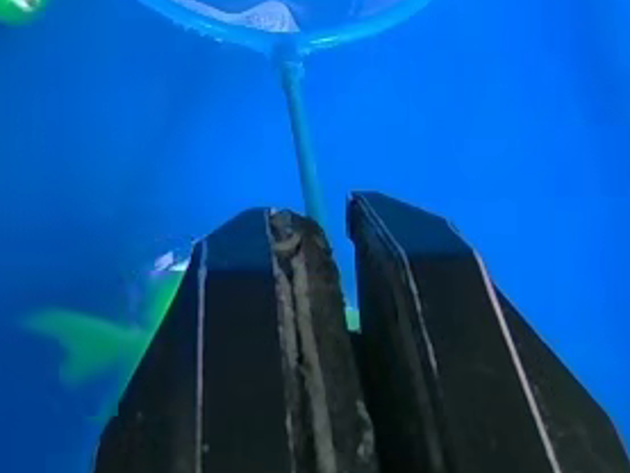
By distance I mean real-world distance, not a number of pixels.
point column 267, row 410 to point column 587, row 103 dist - 7 inches
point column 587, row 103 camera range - 8 inches
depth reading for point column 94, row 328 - 6 inches
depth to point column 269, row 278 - 3 inches
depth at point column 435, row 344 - 3 inches
